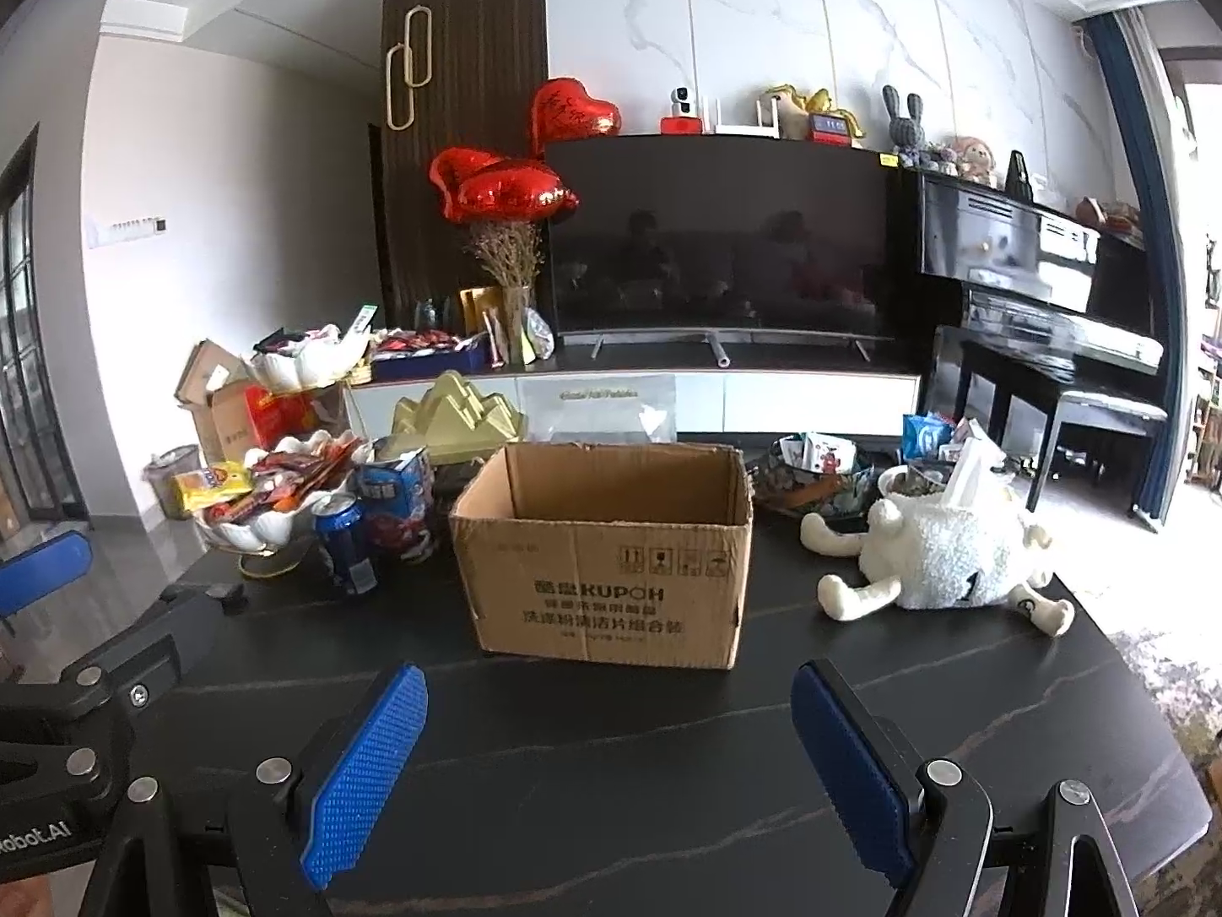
(1) In this gripper camera view, is the cardboard box near [593, 553] too wide to fit between fingers that open to 160 mm?
Solution: yep
(2) Left or right: which way does the cardboard box near [593, 553] travel to reach the white plush toy in this shot?
Solution: right
